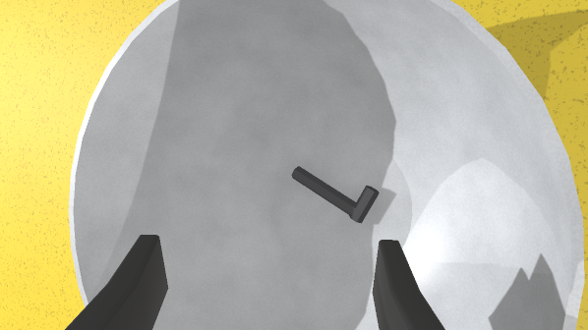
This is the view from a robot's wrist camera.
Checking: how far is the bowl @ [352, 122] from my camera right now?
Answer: I'd say 22.6 cm.
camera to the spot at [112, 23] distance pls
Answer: Roughly 29.8 cm.
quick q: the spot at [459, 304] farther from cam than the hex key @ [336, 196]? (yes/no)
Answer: no
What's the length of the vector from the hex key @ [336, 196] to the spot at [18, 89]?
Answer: About 27.1 cm, straight-line.
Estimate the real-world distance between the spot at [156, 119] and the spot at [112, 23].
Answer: I get 12.1 cm.
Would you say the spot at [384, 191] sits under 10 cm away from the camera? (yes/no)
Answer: no
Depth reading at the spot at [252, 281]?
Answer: I'd estimate 24.5 cm.
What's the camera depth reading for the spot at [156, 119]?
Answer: 21.9 cm.
